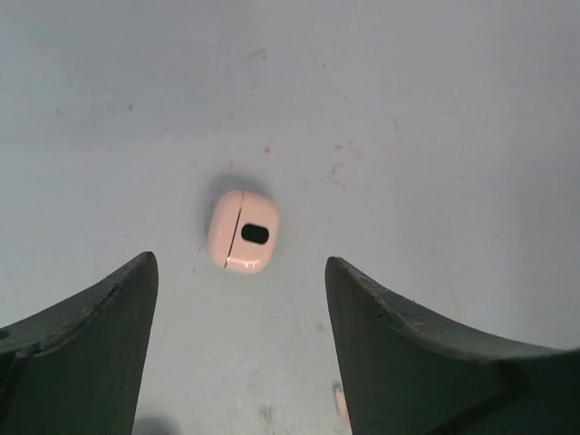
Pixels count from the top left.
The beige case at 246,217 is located 4.2 inches from the end effector's fingertips.
